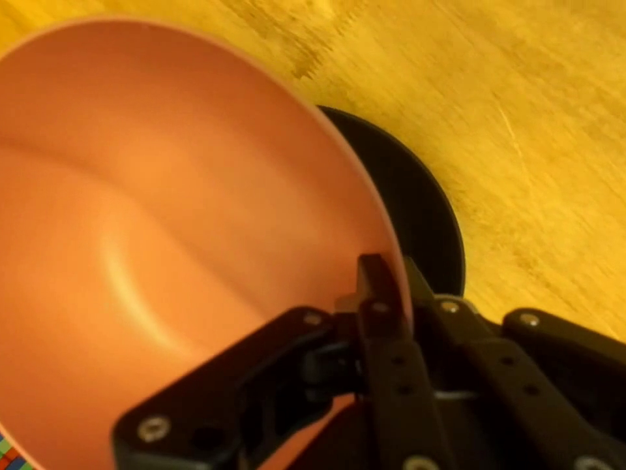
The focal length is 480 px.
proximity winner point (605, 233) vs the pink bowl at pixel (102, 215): pink bowl at pixel (102, 215)
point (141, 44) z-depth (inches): 5.7
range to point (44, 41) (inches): 5.6
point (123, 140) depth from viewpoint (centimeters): 19.4
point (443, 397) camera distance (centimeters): 9.8
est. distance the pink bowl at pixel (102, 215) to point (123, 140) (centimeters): 4.1
